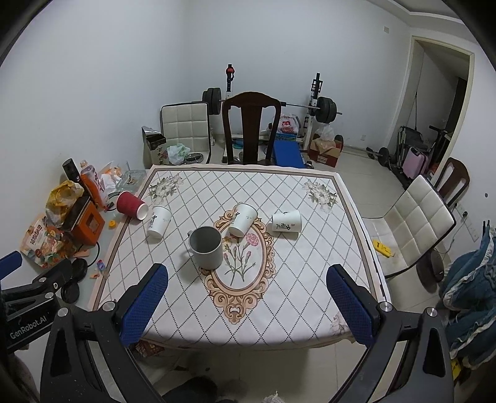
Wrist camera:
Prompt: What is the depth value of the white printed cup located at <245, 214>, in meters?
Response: 0.584

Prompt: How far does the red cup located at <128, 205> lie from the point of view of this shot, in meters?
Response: 0.589

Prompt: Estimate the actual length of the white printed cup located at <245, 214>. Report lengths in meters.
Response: 0.105

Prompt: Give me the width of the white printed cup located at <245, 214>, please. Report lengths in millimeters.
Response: 61

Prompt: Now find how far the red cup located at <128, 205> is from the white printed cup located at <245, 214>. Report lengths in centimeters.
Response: 41.9

